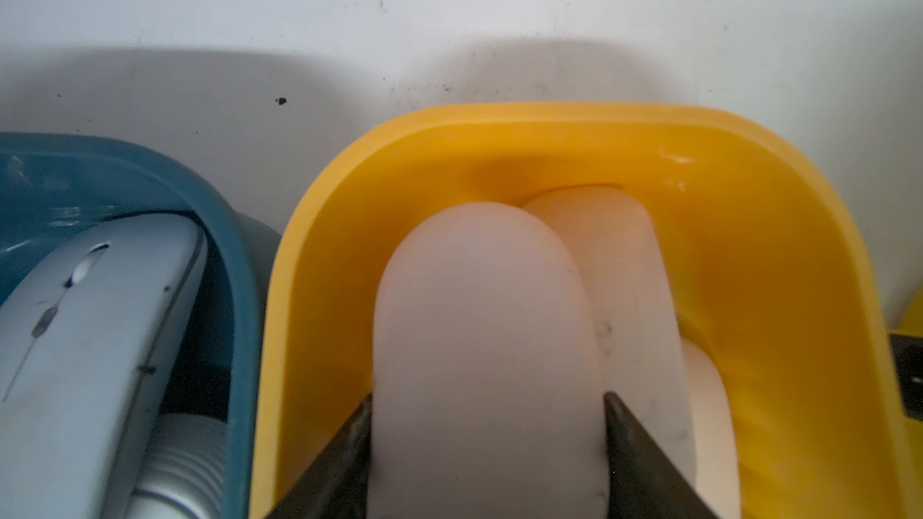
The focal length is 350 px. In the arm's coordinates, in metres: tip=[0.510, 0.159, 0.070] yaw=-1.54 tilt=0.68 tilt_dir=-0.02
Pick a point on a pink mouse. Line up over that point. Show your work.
Pink mouse: at (482, 314)
Spot straight below the gripper: (494, 411)
Gap right in the image ≈ -0.003 m
Gap up in the image ≈ 0.025 m
Image right, in the arm's axes = (cos(yaw), sin(yaw)) = (cos(-1.54), sin(-1.54)) = (0.031, -1.000)
Image up, in the arm's axes = (-sin(yaw), cos(yaw)) = (1.000, 0.031)
Move = gap right × image right + gap up × image up = -0.003 × (0.031, -1.000) + 0.025 × (1.000, 0.031) = (0.025, 0.004) m
New position = tip + move = (0.510, 0.159) + (0.025, 0.004) = (0.535, 0.163) m
Distance to move = √(0.025² + 0.004²) = 0.025 m
Lined up before moving (within 0.02 m)? 0.025 ≥ 0.02, so no
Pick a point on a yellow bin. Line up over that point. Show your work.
Yellow bin: at (803, 228)
Spot straight below the gripper: (494, 411)
Gap right in the image ≈ 0.097 m
Gap up in the image ≈ 0.049 m
Image right, in the arm's axes = (cos(yaw), sin(yaw)) = (cos(-1.54), sin(-1.54)) = (0.031, -1.000)
Image up, in the arm's axes = (-sin(yaw), cos(yaw)) = (1.000, 0.031)
Move = gap right × image right + gap up × image up = 0.097 × (0.031, -1.000) + 0.049 × (1.000, 0.031) = (0.052, -0.095) m
New position = tip + move = (0.510, 0.159) + (0.052, -0.095) = (0.562, 0.064) m
Distance to move = √(0.052² + (-0.095)²) = 0.108 m
Lined up before moving (within 0.02 m)? 0.108 ≥ 0.02, so no
